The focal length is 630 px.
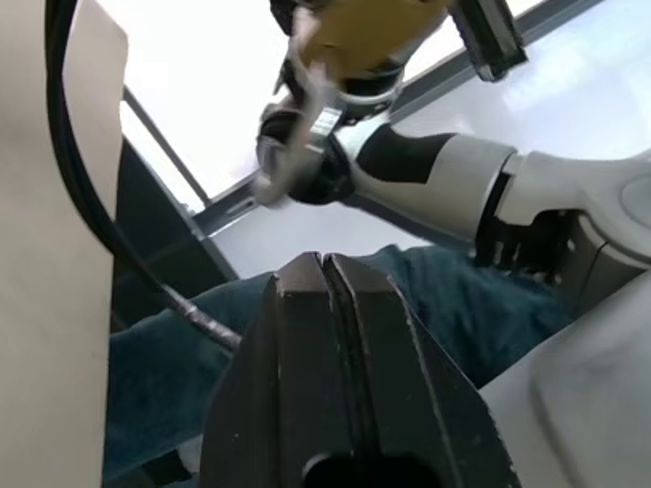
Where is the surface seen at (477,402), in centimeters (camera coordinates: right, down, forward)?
(1.6, 1.7, 7.0)

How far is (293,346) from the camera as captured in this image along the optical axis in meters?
0.071

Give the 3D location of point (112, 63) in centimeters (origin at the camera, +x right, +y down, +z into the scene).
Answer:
(-18.6, -15.9, 54.2)

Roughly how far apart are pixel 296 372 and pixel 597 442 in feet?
0.636

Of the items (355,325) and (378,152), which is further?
(378,152)

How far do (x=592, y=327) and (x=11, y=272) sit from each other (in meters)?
0.251

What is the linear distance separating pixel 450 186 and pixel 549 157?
0.053 meters

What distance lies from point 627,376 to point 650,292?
0.134 feet

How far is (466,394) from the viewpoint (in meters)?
0.071

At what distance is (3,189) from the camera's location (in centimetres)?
30.6

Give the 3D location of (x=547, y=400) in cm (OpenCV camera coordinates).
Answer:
(8.5, 6.0, 24.9)

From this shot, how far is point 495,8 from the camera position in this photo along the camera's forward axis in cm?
16.2

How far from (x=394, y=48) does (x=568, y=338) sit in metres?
0.205

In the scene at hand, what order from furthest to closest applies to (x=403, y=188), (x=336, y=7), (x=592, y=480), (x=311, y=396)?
(x=403, y=188)
(x=592, y=480)
(x=336, y=7)
(x=311, y=396)

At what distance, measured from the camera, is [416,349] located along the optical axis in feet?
0.241

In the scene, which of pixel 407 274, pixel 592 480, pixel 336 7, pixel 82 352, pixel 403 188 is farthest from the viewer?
pixel 407 274

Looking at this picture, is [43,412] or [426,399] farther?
[43,412]

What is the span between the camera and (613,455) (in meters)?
0.221

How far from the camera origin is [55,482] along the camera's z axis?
0.770 ft

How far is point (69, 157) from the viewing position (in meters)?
0.211

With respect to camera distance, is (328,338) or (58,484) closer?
(328,338)

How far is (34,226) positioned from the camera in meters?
0.313

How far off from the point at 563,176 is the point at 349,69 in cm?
25.4
